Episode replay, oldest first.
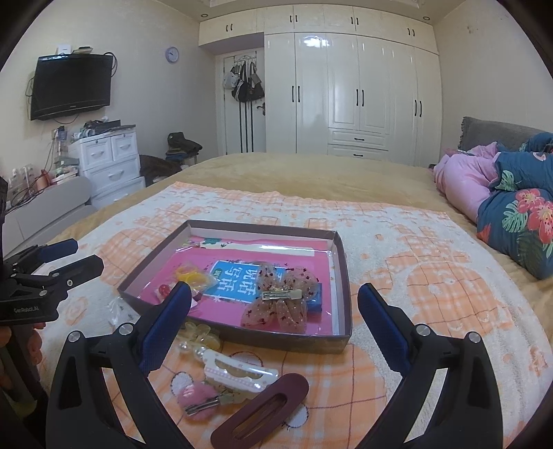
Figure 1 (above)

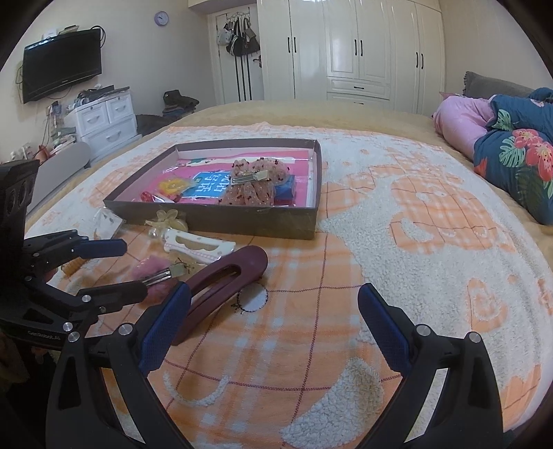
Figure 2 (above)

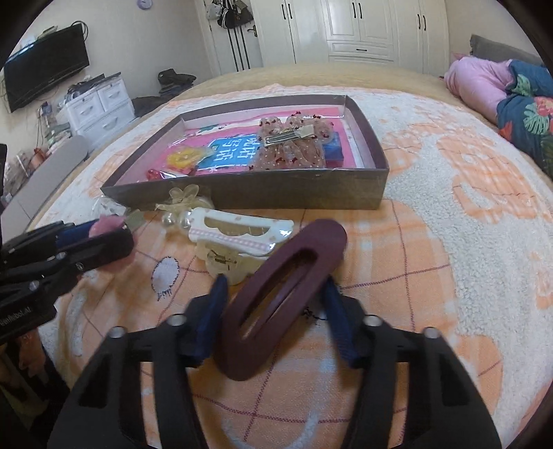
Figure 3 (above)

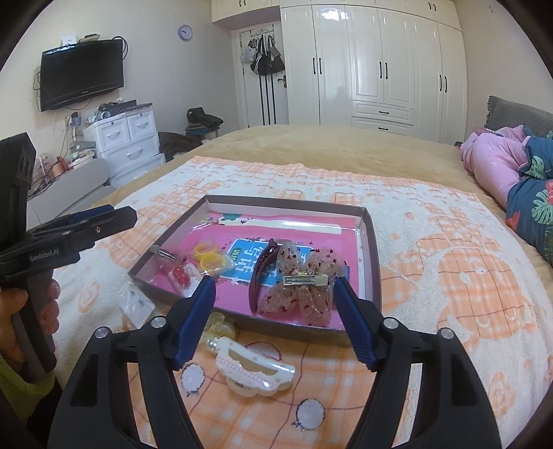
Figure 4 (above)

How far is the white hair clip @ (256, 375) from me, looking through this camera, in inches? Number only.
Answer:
5.7
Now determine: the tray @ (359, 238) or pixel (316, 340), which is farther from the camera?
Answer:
tray @ (359, 238)
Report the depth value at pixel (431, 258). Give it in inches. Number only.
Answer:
10.2
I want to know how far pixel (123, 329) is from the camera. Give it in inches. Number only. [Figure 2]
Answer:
2.4
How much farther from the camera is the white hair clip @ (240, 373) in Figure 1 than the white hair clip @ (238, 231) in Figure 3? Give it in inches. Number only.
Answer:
1.2
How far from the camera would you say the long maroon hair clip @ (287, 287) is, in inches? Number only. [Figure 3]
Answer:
4.0
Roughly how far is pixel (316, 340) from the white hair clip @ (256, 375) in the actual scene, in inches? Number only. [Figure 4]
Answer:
2.7
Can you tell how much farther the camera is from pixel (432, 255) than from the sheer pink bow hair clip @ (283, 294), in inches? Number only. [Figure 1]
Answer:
4.3
